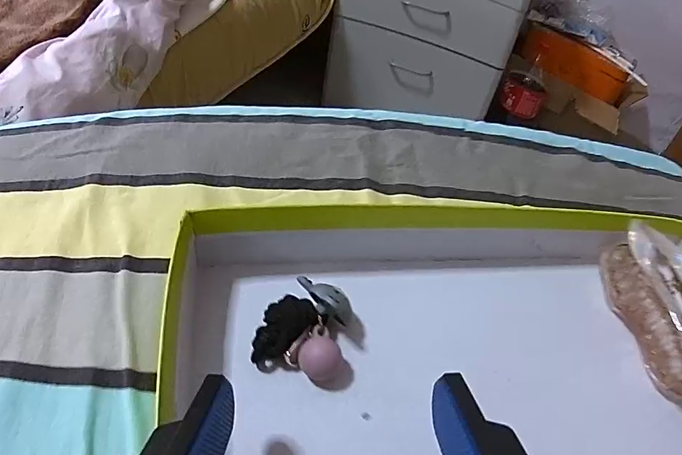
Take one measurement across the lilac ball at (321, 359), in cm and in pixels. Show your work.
True span ≈ 1.6 cm
Opposite edges: (305, 342), (336, 375)
Span in pixels = √((336 − 305)² + (375 − 342)²) = 45 px
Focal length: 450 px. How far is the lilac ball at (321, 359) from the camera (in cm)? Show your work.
Distance from the camera = focal length × true span / span in pixels = 450 × 1.6 / 45 = 16.0 cm
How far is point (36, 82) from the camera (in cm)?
34.2
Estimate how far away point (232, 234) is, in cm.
17.0
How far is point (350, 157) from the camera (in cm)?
23.4
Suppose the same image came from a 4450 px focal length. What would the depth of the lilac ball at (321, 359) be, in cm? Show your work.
Distance from the camera = focal length × true span / span in pixels = 4450 × 1.6 / 45 = 158.2 cm
